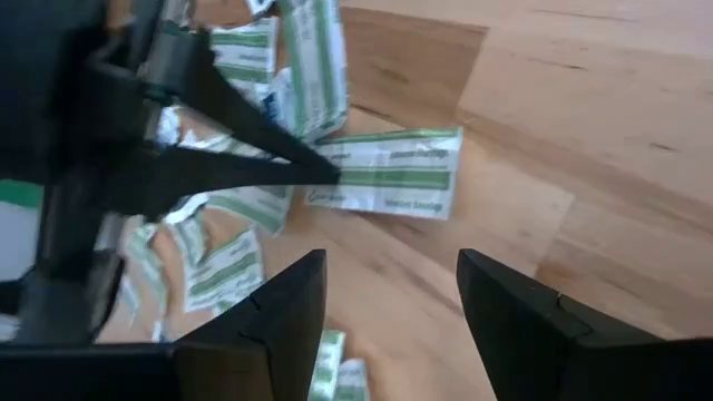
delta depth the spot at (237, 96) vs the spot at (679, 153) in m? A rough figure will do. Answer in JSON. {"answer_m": 0.05}
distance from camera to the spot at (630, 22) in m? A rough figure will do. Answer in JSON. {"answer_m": 0.10}
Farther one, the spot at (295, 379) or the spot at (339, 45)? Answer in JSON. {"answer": "spot at (339, 45)"}
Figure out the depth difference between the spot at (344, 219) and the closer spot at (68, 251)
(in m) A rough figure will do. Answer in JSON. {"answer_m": 0.04}
